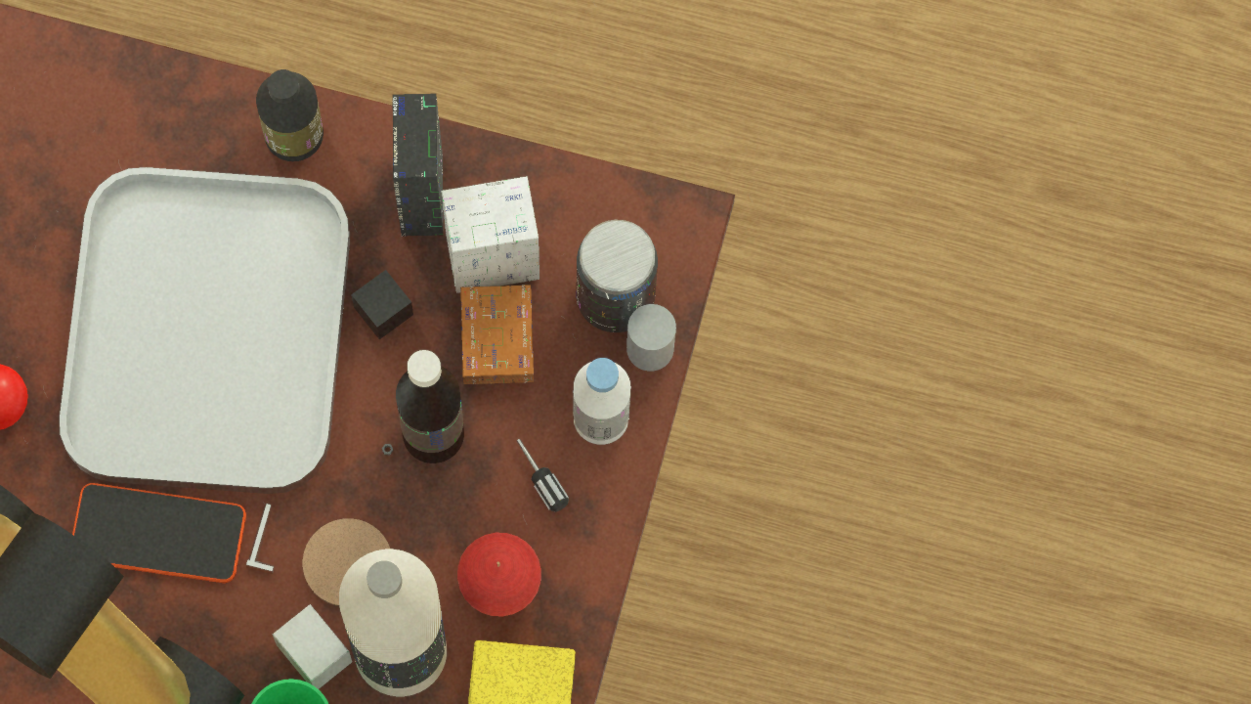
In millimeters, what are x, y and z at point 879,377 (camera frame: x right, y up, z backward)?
(310, -32, -4225)

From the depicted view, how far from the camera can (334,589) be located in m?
3.299

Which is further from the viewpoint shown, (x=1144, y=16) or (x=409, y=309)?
(x=1144, y=16)

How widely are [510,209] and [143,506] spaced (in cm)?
45.4

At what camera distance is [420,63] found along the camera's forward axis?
14.216 feet

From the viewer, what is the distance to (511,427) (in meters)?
3.351

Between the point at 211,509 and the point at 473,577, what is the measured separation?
27.2 centimetres

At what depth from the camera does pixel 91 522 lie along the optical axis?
3.309 meters

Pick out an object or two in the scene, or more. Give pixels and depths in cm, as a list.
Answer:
- box [492, 234]: 327.2 cm

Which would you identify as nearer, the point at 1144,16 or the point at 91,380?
the point at 91,380

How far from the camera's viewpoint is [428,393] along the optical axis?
3.160 m

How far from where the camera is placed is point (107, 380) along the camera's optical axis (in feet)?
11.008

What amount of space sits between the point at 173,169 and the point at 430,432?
40.0cm

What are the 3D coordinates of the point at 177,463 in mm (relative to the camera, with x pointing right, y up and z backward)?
(-432, -108, -3333)

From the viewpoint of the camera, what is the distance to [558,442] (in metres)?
3.348

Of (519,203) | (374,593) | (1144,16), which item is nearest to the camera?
(374,593)

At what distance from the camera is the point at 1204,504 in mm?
4185

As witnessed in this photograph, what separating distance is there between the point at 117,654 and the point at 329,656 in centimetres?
29.8
